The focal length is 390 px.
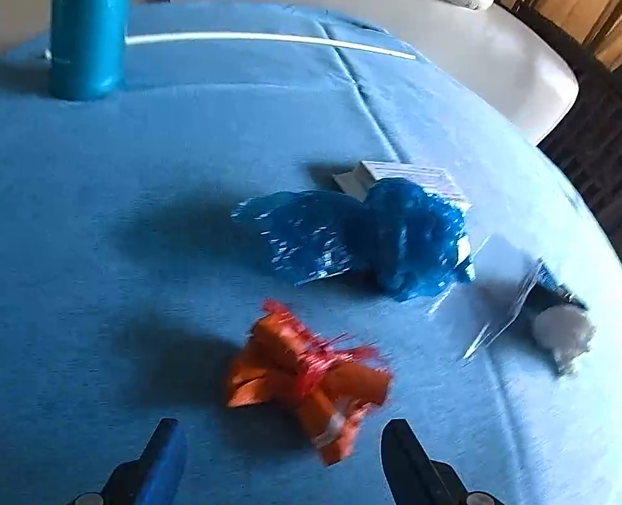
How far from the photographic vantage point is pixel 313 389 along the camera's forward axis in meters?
0.155

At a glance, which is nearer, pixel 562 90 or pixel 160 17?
pixel 160 17

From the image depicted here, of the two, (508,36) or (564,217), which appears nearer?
(564,217)

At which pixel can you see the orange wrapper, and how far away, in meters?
(304, 383), 0.154 meters

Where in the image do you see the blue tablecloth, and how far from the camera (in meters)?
(27,284), 0.154 meters

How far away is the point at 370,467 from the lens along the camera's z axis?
0.532 feet

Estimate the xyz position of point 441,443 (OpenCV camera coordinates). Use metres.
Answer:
(0.072, 0.099, 0.184)

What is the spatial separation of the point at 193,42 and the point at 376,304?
0.338 m

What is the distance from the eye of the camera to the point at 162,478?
8.0cm

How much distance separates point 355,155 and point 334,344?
0.180 m

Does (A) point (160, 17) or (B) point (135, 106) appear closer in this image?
(B) point (135, 106)

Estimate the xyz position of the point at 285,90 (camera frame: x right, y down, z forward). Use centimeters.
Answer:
(-2.1, -15.8, 35.5)

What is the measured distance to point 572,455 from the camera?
21.7 cm

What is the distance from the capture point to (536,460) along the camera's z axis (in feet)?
0.659

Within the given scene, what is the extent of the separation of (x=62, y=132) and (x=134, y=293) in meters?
0.147

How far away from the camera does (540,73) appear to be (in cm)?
68.5

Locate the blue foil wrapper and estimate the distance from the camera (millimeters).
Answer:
(359, 243), 203 millimeters

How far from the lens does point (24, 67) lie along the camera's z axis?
0.864ft

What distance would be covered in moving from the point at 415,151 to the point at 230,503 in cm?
34.0

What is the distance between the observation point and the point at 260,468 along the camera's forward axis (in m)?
0.145
